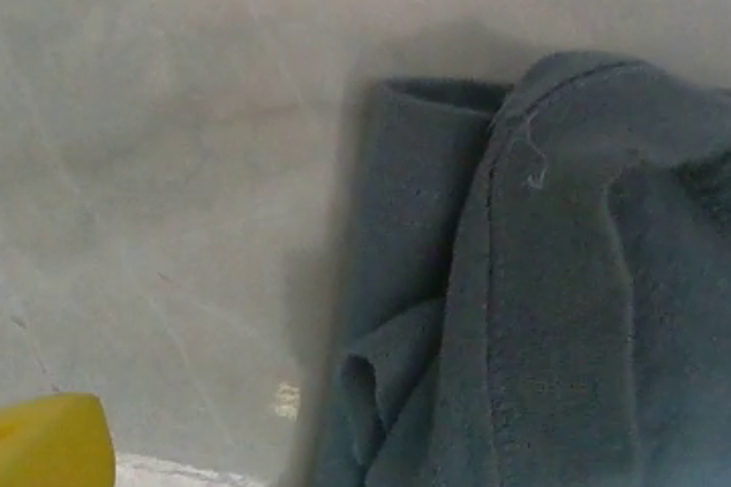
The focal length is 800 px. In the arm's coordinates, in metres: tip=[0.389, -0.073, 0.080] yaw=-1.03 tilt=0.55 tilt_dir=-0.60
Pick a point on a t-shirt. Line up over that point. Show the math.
T-shirt: pixel (665, 376)
Where the gripper would land: (274, 265)
Offset right in the picture ~ 0.056 m
Offset up in the picture ~ -0.017 m
Picture right, in the arm's axes = (cos(yaw), sin(yaw)) = (cos(-1.03), sin(-1.03)) = (0.515, -0.857)
Picture up, in the arm's axes = (-sin(yaw), cos(yaw)) = (0.857, 0.515)
Move = offset right * picture right + offset up * picture up = 0.056 * (0.515, -0.857) + (-0.017) * (0.857, 0.515) = (0.014, -0.057) m
Goal = tip + move = (0.389, -0.073) + (0.014, -0.057) = (0.403, -0.130) m
Length of the move = sqrt(0.014**2 + (-0.057)**2) = 0.059 m
Already lined up (within 0.02 m)? 0.059 >= 0.02, so no
